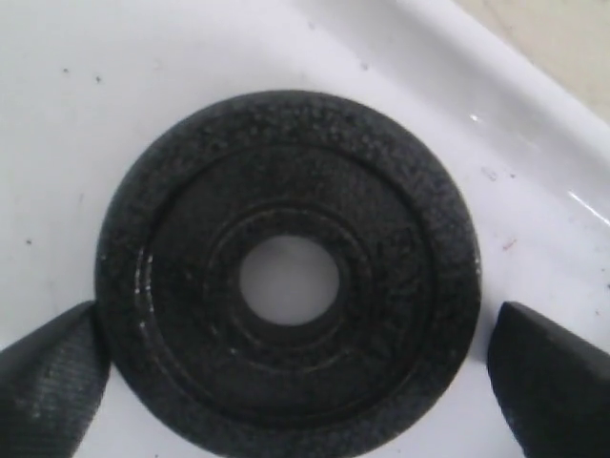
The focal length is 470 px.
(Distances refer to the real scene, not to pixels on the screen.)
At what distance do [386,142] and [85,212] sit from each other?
71 mm

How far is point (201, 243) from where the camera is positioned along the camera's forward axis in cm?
9.7

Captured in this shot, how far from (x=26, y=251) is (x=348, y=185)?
0.257ft

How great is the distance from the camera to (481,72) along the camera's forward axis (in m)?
0.103

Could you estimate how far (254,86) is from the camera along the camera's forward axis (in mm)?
106

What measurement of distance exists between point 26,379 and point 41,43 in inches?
2.77

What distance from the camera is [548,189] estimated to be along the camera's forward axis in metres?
0.109

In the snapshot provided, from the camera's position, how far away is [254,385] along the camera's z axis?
0.101m

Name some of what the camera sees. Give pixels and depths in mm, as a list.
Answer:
- black plate (287,162): 94 mm

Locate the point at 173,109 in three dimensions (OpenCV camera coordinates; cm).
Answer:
(-2.9, -2.2, 10.7)

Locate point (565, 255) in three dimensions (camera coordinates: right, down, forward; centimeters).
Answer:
(6.2, 1.1, 11.2)

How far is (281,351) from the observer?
0.101 meters

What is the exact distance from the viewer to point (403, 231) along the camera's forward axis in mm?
96

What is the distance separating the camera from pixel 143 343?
9.8 centimetres

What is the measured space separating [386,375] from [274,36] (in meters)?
0.078
